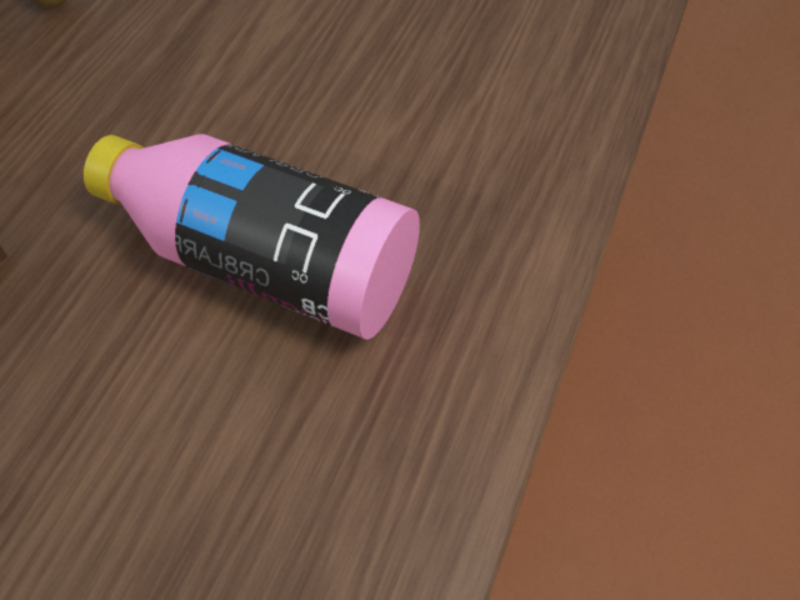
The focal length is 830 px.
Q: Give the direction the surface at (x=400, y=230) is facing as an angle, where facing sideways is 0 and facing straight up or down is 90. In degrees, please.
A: 0
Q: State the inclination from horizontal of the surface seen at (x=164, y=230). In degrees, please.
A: 68
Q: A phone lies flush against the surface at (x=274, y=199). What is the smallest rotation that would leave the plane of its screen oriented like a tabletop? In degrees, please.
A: 9
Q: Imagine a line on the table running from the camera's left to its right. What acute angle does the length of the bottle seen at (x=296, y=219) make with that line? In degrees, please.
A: 25
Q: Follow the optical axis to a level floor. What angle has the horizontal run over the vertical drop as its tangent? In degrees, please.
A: 34
